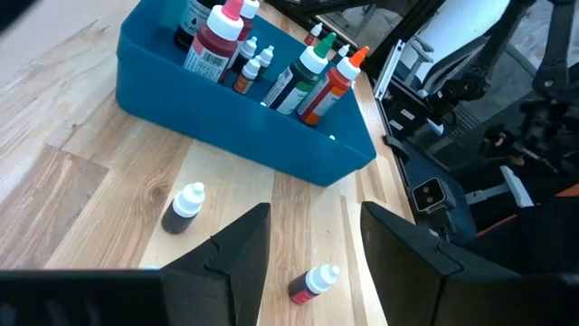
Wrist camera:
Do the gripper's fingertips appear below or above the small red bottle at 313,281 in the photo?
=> above
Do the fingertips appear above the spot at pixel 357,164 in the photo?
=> no
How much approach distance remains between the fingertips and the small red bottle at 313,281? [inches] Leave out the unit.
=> 3.0
